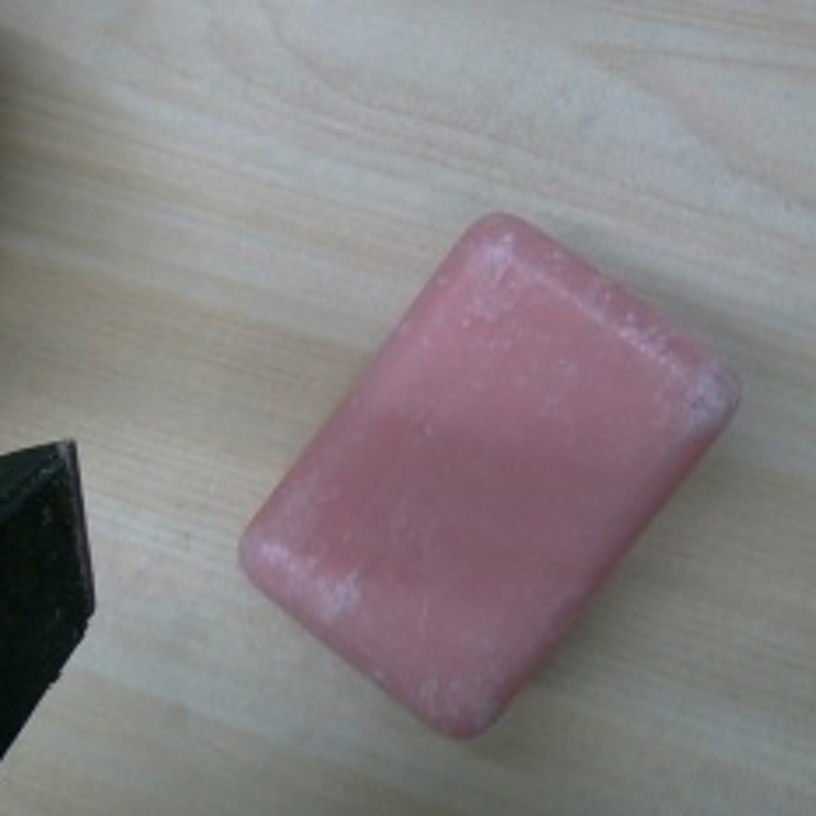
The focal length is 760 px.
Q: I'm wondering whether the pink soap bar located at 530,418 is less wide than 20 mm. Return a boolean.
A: false
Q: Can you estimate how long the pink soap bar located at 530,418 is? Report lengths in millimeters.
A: about 74 mm
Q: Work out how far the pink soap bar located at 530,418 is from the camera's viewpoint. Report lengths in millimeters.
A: about 119 mm
